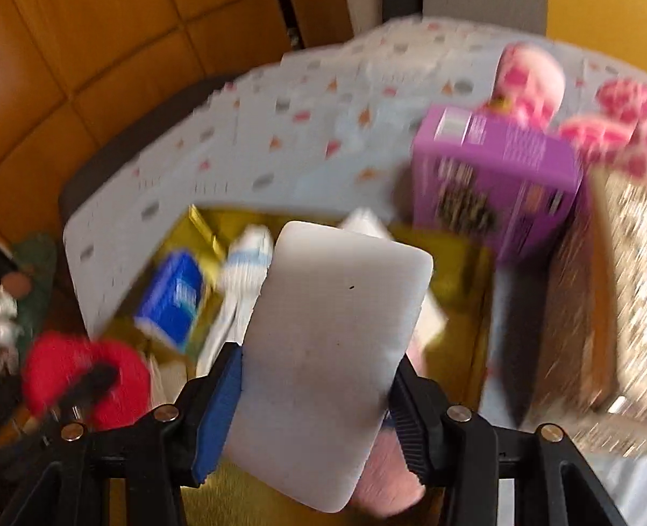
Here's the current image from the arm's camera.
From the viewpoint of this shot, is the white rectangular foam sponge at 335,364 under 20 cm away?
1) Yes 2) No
1
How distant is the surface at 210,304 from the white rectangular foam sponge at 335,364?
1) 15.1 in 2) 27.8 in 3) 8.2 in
3
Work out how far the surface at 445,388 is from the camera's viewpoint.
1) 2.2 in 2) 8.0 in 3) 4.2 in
2
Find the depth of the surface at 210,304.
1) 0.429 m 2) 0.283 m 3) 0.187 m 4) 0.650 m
2
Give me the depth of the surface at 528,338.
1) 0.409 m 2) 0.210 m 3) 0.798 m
2
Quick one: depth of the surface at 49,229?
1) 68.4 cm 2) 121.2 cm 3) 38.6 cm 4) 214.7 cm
1
